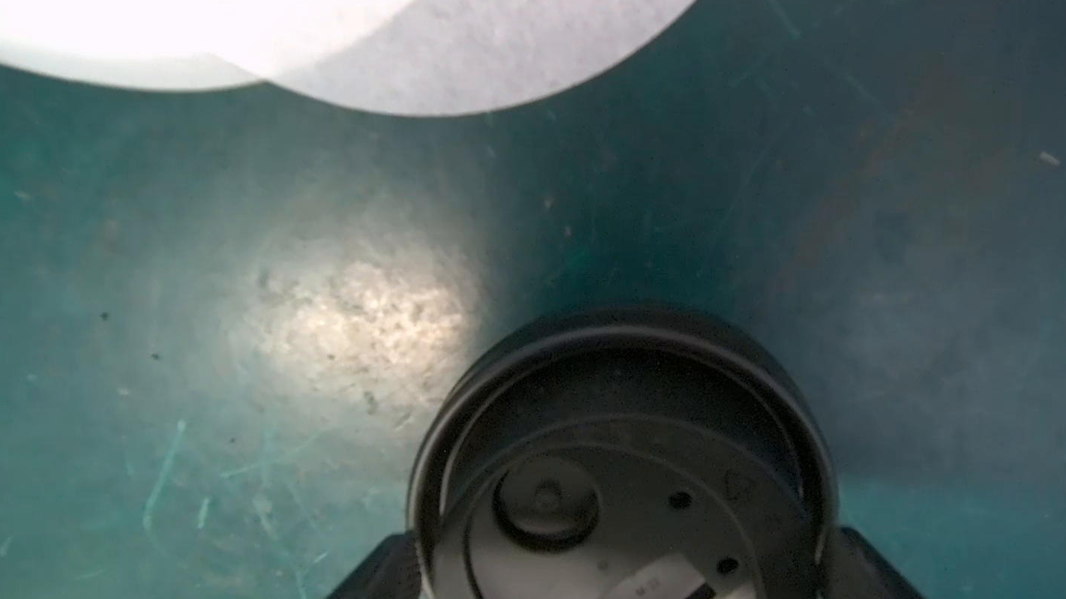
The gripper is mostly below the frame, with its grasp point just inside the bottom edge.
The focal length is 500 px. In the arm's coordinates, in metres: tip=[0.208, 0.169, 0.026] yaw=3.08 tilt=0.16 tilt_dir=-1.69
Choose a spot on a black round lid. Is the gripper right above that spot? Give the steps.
Black round lid: pixel (624, 528)
Spot straight below the gripper: (609, 579)
Offset right in the picture ≈ 0.002 m
Offset up in the picture ≈ 0.013 m
Picture right, in the arm's axes = (cos(yaw), sin(yaw)) = (cos(3.08), sin(3.08)) = (-0.998, 0.062)
Picture up, in the arm's axes = (-sin(yaw), cos(yaw)) = (-0.062, -0.998)
Move = offset right × picture right + offset up × picture up = 0.002 × (-0.998, 0.062) + 0.013 × (-0.062, -0.998) = (-0.003, -0.013) m
New position = tip + move = (0.208, 0.169) + (-0.003, -0.013) = (0.205, 0.156) m
Distance to move = √((-0.003)² + (-0.013)²) = 0.013 m
Lined up (within 0.02 m)? 0.013 < 0.02, so yes
